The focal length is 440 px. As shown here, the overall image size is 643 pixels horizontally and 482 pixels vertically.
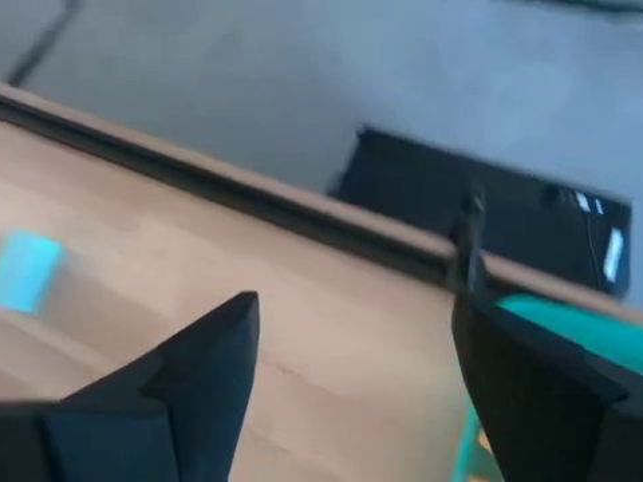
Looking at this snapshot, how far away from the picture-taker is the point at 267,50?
1.466 m

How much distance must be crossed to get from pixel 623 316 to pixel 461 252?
115mm

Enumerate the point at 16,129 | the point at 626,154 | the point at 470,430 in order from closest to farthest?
1. the point at 470,430
2. the point at 16,129
3. the point at 626,154

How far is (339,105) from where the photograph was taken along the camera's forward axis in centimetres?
135.4

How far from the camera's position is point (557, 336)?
7.9 centimetres

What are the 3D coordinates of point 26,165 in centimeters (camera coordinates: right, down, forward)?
(-29.0, -7.4, 42.0)

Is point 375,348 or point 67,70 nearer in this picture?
point 375,348

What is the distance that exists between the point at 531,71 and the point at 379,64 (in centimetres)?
45.5

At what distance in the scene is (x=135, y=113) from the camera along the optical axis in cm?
145.9

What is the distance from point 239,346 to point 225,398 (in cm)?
1.0

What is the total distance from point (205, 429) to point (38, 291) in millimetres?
364

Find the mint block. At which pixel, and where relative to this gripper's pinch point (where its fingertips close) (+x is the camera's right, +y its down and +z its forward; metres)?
(19, 272), offset (-0.255, 0.007, 0.238)

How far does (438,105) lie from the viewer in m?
1.304

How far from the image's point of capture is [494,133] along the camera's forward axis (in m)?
1.247

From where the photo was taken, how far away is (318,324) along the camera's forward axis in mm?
329

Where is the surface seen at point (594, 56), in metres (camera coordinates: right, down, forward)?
(0.813, -0.549, 1.288)

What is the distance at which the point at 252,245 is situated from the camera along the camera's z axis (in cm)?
35.6

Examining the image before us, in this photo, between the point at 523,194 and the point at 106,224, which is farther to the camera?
the point at 523,194
